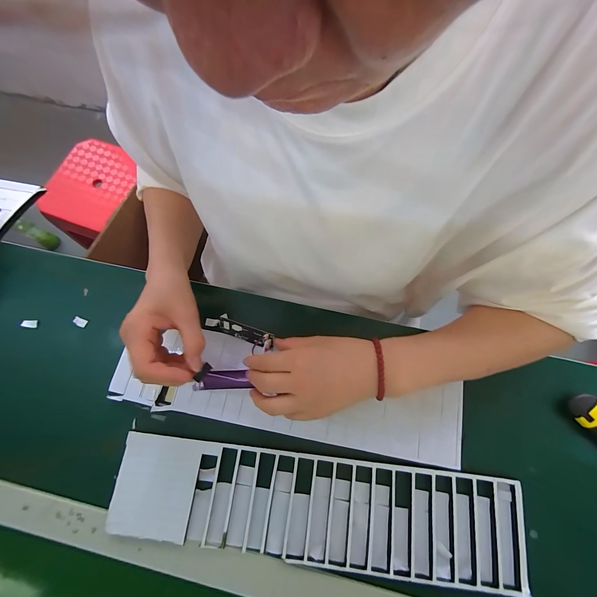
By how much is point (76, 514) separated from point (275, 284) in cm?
36.7

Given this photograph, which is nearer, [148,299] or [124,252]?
[148,299]

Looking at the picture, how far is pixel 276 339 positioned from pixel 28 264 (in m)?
0.490

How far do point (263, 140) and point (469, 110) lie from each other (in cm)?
14.2

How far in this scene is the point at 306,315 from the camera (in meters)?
0.609

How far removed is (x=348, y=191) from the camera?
8.37 inches

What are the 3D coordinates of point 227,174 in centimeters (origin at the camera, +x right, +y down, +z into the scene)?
(-6.5, -11.4, 24.8)

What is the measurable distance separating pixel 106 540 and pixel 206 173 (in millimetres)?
430

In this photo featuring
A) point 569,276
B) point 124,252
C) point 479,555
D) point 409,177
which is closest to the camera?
point 409,177

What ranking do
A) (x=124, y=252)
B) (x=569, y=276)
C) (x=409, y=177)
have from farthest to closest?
(x=124, y=252)
(x=569, y=276)
(x=409, y=177)

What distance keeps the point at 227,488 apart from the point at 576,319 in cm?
41.3

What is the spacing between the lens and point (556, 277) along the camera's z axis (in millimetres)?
240

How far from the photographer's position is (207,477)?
328 mm

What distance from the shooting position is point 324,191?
0.720ft

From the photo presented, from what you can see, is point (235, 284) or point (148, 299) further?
point (235, 284)

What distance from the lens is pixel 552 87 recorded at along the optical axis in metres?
0.163

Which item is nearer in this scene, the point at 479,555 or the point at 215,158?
the point at 215,158

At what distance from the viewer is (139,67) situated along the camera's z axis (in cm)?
21.6

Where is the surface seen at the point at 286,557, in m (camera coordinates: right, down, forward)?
(-0.013, 0.289, 0.302)

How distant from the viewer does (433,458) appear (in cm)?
32.5

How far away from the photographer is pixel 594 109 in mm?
166

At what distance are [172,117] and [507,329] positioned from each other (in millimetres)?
377

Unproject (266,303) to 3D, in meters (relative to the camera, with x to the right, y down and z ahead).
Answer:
(-0.071, 0.010, 0.608)
